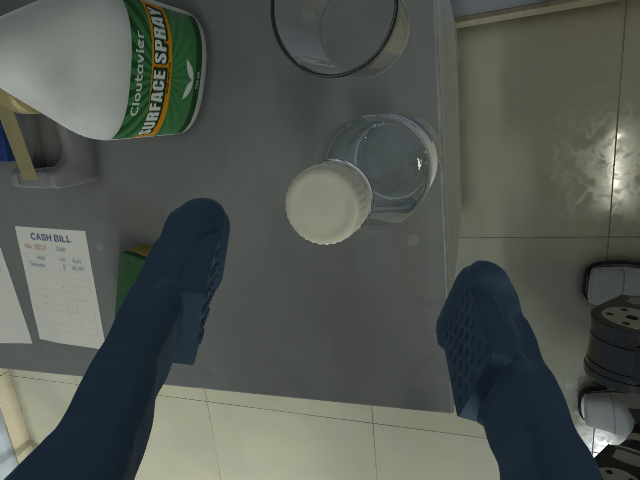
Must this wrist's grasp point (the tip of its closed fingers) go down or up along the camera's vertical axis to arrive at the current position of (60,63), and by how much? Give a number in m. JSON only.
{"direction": "up", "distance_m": 0.116}

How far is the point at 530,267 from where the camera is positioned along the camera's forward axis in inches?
44.51

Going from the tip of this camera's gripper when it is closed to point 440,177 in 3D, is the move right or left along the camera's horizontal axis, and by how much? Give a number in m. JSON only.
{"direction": "right", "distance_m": 0.092}

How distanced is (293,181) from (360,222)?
0.03 metres

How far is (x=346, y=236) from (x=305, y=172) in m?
0.03

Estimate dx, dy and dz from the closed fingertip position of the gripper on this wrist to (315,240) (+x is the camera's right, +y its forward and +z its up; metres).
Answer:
(-0.007, 0.041, 0.010)

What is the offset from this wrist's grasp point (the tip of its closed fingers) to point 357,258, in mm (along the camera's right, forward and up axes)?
(28, 271, -6)

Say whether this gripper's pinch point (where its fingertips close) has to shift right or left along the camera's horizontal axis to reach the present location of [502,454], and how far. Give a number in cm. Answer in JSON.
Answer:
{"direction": "right", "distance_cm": 3.3}

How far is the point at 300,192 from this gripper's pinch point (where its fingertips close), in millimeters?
49

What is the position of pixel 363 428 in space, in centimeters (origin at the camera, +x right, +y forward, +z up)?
(13.7, 142.1, -59.6)

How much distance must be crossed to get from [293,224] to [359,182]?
0.03 m

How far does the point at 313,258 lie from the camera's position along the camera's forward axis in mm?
420

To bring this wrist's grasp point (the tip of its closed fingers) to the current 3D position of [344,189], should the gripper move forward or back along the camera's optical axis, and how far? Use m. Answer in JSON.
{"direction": "forward", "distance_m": 0.031}

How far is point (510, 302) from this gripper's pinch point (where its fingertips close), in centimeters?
4.8

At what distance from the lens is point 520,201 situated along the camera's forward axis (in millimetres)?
1096

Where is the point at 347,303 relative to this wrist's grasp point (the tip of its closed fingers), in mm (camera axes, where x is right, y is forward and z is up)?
(20, 287, -49)

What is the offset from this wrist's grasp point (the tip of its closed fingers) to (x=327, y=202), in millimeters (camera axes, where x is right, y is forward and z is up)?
(-3, 35, 25)

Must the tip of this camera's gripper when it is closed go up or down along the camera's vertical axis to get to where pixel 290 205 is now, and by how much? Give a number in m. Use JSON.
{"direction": "up", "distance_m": 0.024}

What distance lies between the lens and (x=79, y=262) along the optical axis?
514mm

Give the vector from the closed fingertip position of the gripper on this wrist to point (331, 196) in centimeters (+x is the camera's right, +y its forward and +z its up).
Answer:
(-0.1, 3.4, 2.7)
